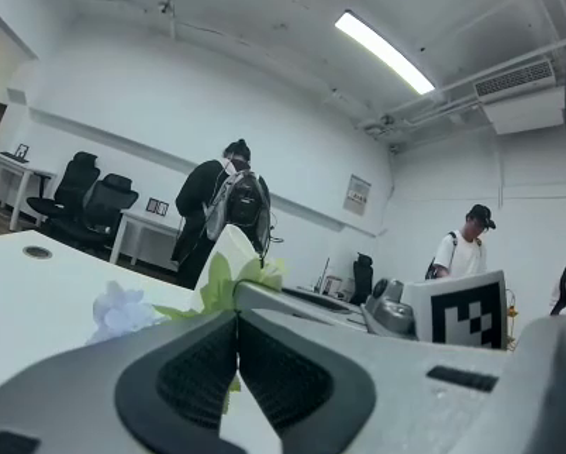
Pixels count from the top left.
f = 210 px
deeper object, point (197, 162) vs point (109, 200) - Point (197, 162).
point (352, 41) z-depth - 1.95 m.
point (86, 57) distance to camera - 1.53 m.
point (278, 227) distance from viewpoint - 2.88 m.
